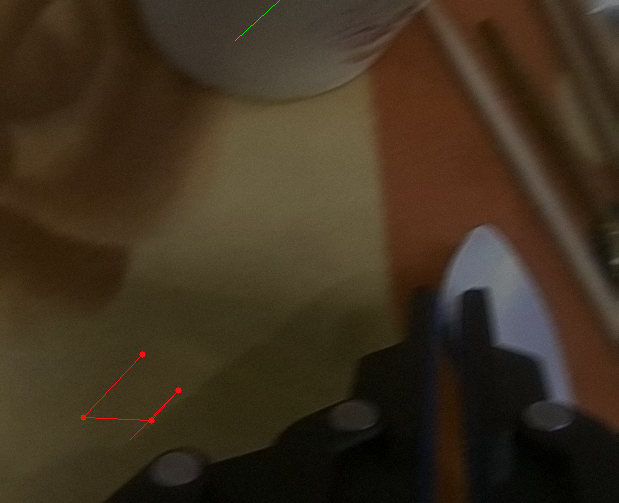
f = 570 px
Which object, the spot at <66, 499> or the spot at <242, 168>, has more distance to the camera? The spot at <242, 168>
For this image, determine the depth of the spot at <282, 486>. 7.2 centimeters
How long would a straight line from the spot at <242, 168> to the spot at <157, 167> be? 2.5 centimeters
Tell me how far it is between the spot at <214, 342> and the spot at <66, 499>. 6.1 centimeters
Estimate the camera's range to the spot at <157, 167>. 15.7 centimeters
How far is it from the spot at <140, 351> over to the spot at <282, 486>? 8.3 centimeters
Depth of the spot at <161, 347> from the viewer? 14.6 centimeters
